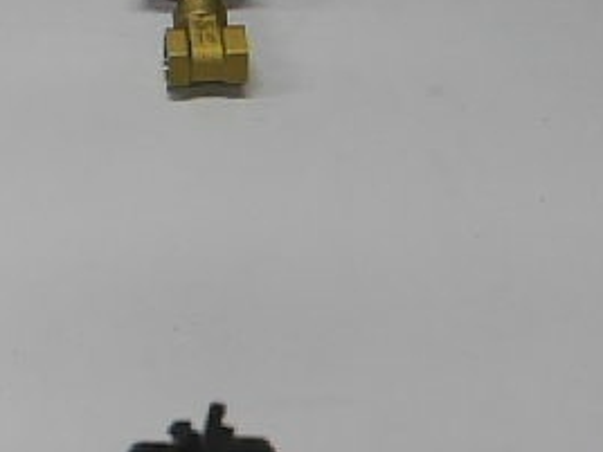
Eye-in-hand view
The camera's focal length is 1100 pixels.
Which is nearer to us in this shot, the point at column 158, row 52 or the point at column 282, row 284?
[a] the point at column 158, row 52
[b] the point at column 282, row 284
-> b
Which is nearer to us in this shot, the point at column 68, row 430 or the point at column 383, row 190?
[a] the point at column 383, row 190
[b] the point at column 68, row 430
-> b
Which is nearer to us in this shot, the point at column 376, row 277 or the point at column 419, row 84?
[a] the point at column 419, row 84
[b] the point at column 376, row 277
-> b
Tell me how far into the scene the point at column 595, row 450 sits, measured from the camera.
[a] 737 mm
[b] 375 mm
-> b
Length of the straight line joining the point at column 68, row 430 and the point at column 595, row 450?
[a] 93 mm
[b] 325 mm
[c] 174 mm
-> c
